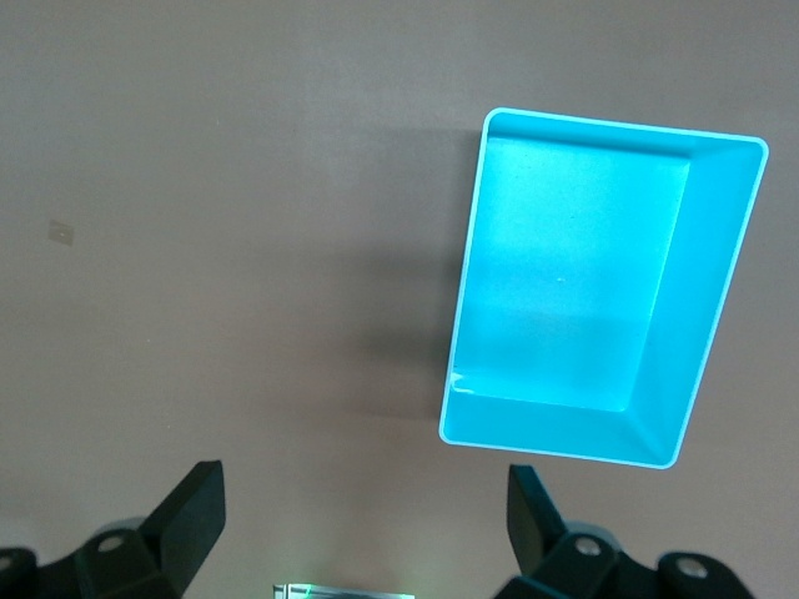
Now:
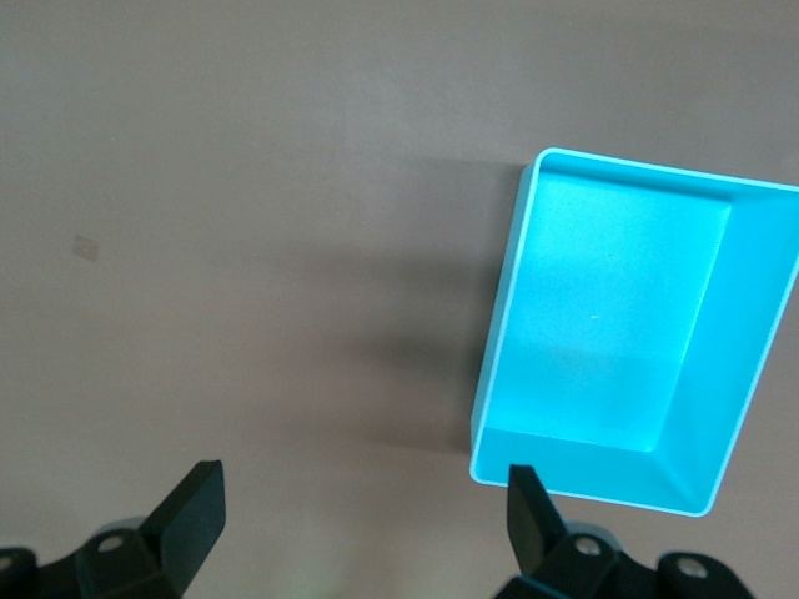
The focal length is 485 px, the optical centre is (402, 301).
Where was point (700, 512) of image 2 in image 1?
[667, 464]
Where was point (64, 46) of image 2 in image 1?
[24, 32]
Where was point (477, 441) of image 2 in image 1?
[444, 404]
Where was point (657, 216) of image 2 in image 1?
[617, 176]
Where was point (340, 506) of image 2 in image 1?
[322, 476]
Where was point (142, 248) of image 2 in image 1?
[116, 231]
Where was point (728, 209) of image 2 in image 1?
[687, 165]
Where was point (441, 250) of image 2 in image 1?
[406, 219]
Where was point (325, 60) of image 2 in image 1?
[281, 35]
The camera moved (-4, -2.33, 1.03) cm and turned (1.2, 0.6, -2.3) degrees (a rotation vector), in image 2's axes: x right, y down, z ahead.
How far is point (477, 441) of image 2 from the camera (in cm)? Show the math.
Same point in image 1: (444, 404)
Lens distortion: small
Corrected for the turn = (444, 404) rotated by (-1.2, -0.6, 2.3) degrees = (435, 416)
Parallax in x = 435 - 477 = -42 px
Pixels from centre = 435 - 402 = 33 px
Depth = (focal length * move right - pixels from centre * move ahead) / parallax = (485 * (-4) - 33 * 1.03) / (-42) = (-1940 - 33.99) / (-42) = -1973.99 / (-42) = 47.0 cm
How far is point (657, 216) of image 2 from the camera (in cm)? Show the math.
Same point in image 1: (617, 176)
Lens distortion: small
Corrected for the turn = (617, 176) rotated by (-1.2, -0.6, 2.3) degrees = (614, 196)
Parallax in x = 614 - 657 = -43 px
Pixels from centre = 614 - 402 = 212 px
Depth = (focal length * move right - pixels from centre * move ahead) / parallax = (485 * (-4) - 212 * 1.03) / (-43) = (-1940 - 218.36) / (-43) = -2158.36 / (-43) = 50.2 cm
